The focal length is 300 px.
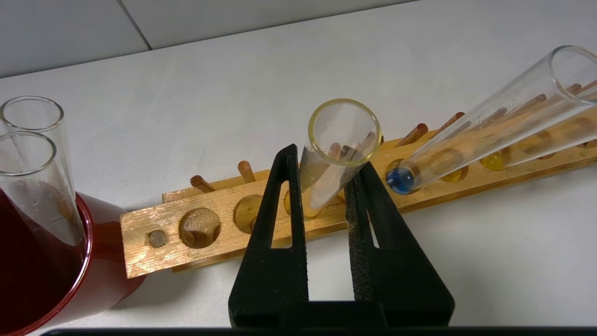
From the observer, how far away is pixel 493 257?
0.816 feet

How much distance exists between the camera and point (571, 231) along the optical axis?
25.8 centimetres

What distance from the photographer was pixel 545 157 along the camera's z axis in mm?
191

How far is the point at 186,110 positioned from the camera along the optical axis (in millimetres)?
284

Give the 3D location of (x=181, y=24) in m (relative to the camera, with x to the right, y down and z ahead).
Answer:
(-0.109, -0.136, 0.286)

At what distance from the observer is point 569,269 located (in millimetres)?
247

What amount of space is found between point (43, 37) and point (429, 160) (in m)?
0.330

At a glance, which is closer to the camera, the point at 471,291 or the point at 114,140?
the point at 471,291

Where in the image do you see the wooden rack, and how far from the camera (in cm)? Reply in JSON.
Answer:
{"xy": [140, 242], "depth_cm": 16.0}

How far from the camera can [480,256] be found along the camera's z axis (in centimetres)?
24.9

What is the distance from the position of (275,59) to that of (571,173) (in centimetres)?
29.9

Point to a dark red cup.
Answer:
[56, 280]

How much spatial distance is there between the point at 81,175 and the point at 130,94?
0.086m

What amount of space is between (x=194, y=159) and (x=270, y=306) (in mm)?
221

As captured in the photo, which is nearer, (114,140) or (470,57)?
(114,140)

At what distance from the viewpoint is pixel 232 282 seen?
23.7 cm

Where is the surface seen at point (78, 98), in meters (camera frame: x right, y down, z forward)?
(-0.209, -0.065, 0.287)

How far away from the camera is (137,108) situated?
0.285 metres

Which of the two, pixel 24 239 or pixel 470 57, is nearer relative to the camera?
pixel 24 239
